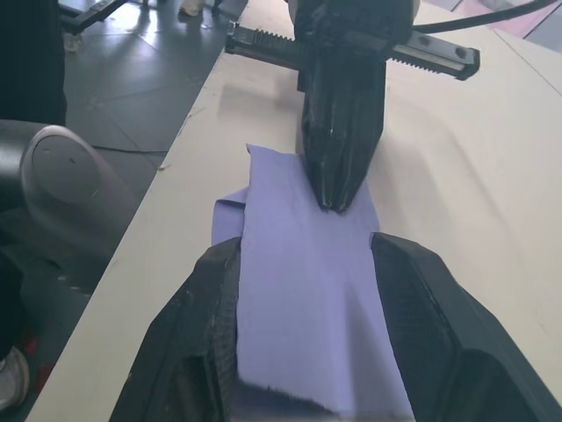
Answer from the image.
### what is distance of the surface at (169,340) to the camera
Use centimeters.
about 6.2 centimeters

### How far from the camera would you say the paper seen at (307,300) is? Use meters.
about 0.115 meters

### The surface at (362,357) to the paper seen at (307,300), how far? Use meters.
about 0.025 meters

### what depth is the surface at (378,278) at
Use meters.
about 0.097 meters

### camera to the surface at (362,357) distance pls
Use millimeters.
about 109 millimeters

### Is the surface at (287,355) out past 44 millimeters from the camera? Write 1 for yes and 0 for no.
1

